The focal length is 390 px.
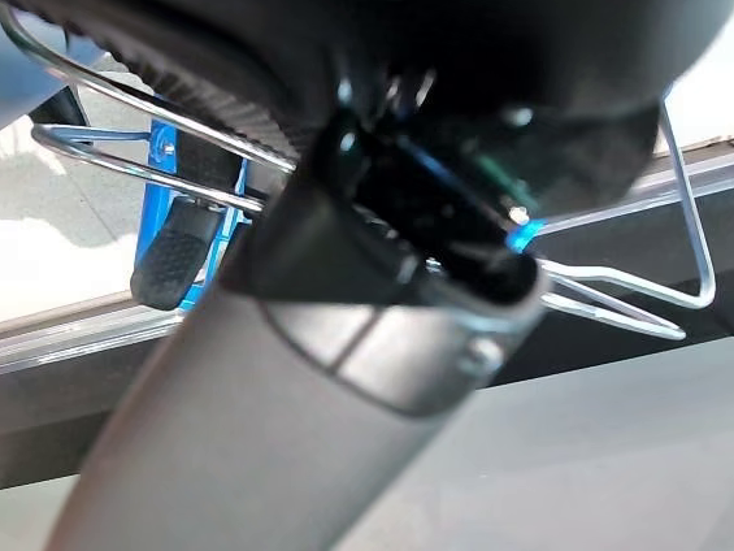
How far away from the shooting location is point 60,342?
0.57 m

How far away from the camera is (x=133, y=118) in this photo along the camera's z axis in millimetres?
534

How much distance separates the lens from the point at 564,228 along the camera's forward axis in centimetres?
53.1

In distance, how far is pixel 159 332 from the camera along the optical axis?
0.56m

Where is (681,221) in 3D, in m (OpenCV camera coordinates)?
(0.421, -0.072, 0.542)

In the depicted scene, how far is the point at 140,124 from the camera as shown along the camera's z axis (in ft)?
1.77

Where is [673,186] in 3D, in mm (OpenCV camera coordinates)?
(385, -111, 510)

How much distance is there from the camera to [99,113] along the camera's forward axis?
20.73 inches

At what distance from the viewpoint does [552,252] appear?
0.55 m

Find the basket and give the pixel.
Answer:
[683, 248]

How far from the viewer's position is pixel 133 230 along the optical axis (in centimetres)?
62.3
